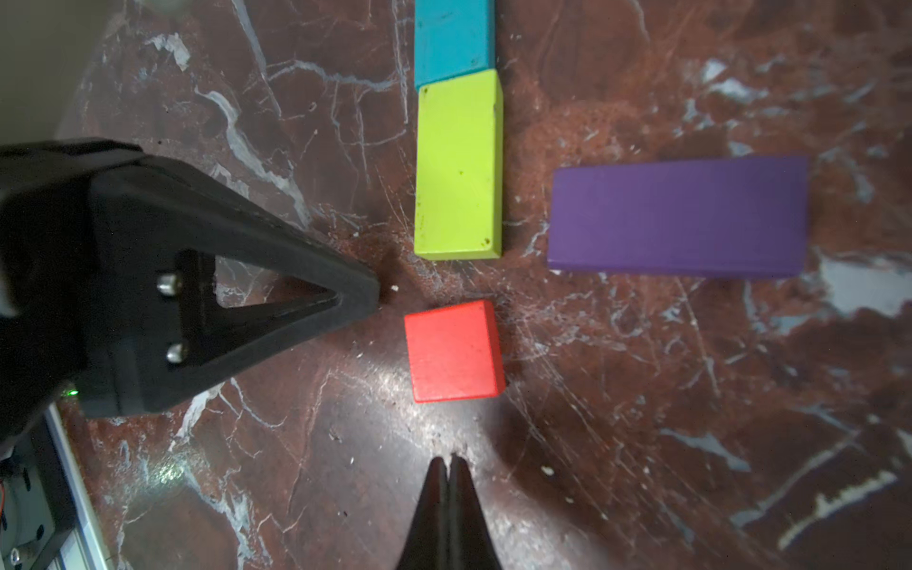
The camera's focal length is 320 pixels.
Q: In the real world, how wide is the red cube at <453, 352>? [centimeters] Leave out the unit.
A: 3.2
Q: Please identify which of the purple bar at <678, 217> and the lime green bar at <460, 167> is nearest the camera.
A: purple bar
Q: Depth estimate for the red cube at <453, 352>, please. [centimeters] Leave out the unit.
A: 10.8
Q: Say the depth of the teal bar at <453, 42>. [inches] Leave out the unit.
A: 4.6
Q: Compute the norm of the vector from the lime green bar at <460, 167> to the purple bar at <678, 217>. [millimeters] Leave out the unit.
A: 67
